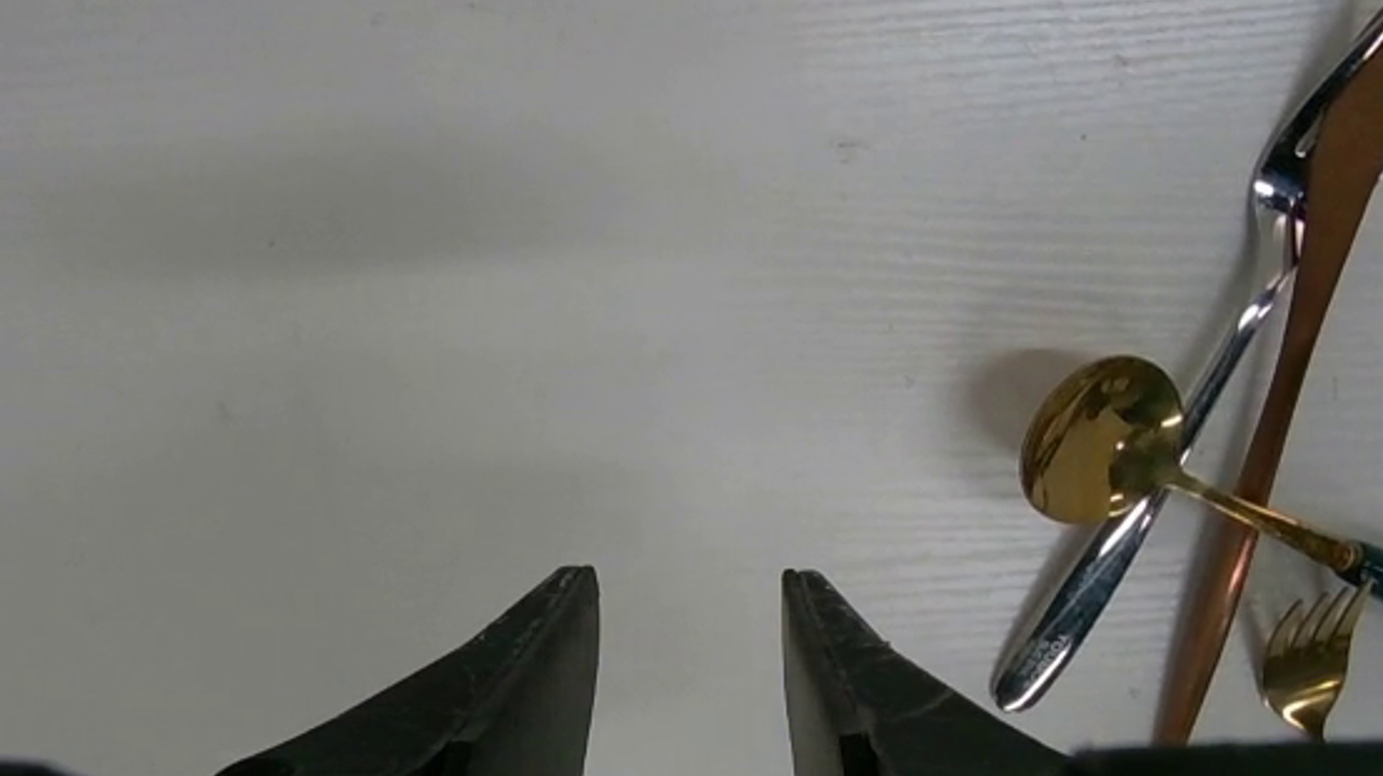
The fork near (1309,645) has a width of 22 millimetres.
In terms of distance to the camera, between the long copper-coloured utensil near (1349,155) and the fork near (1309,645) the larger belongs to the fork.
